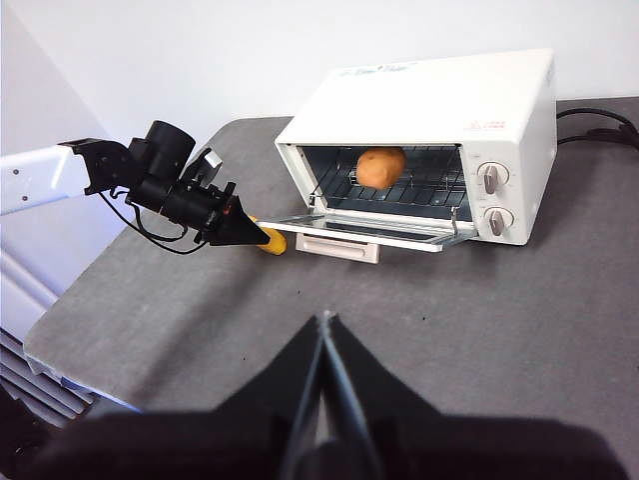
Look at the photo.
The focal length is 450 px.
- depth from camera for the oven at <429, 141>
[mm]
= 561
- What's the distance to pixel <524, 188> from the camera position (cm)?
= 56
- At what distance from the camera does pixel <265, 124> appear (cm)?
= 120
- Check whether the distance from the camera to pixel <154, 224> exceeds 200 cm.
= no
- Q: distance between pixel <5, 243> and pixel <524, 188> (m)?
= 1.54
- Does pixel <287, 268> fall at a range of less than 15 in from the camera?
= no
